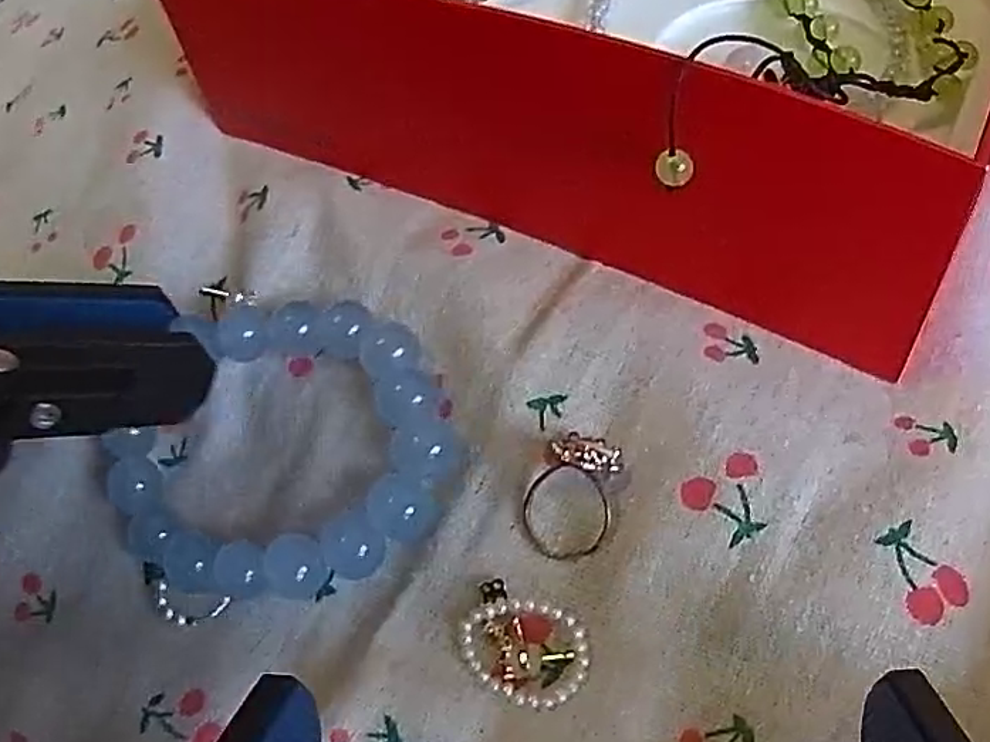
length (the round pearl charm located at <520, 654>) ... 22 mm
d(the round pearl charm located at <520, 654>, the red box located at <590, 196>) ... 81 mm
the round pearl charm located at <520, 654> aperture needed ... 16 mm
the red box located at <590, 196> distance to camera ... 154 mm
